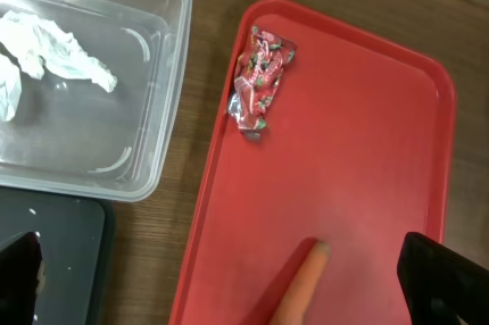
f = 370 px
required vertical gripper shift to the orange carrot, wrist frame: 24 cm down
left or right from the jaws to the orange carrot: Right
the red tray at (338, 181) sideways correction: 13 cm right
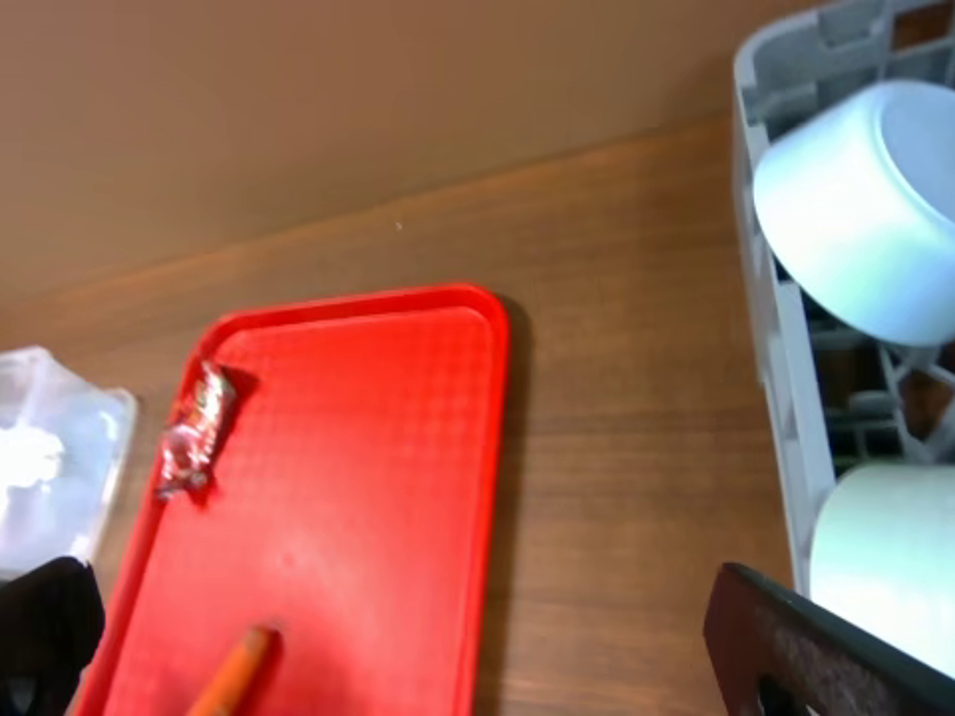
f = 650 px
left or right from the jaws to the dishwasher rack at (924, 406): Right
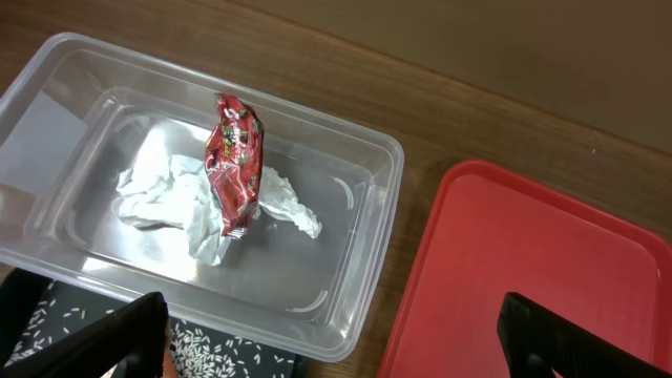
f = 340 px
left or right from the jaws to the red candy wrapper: Left
